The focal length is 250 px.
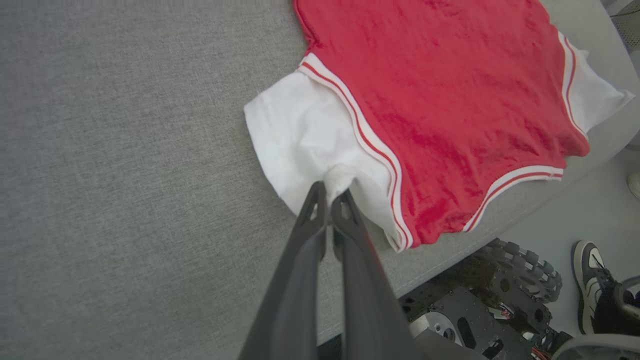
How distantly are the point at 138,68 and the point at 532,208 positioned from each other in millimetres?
377

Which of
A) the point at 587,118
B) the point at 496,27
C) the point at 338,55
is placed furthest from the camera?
the point at 587,118

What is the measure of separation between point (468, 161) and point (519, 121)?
0.298ft

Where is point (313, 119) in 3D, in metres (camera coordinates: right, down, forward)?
(-0.004, -0.036, 0.166)

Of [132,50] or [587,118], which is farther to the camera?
[587,118]

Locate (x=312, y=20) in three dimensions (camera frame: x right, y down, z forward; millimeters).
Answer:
(-6, -113, 180)

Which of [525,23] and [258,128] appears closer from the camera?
[258,128]

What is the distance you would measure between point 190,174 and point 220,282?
69 millimetres

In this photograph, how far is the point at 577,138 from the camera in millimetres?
258

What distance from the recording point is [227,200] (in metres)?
0.154

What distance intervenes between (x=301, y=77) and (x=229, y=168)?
80 mm

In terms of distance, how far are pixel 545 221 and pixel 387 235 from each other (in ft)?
2.614

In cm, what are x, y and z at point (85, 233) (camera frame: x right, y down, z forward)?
(-13.0, 3.4, 12.9)

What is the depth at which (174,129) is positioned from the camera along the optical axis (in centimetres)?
14.8

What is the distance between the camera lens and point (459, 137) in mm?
204

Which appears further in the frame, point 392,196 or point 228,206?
point 392,196

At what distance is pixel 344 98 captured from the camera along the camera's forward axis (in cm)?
17.6

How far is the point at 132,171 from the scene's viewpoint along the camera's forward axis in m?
0.139

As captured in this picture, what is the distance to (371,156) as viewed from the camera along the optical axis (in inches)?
6.91

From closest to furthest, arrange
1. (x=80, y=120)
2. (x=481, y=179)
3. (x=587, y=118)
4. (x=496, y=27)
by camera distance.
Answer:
1. (x=80, y=120)
2. (x=481, y=179)
3. (x=496, y=27)
4. (x=587, y=118)

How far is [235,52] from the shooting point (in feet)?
0.544

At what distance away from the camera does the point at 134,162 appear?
5.52 inches

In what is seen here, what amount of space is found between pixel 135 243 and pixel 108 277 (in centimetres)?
2.3
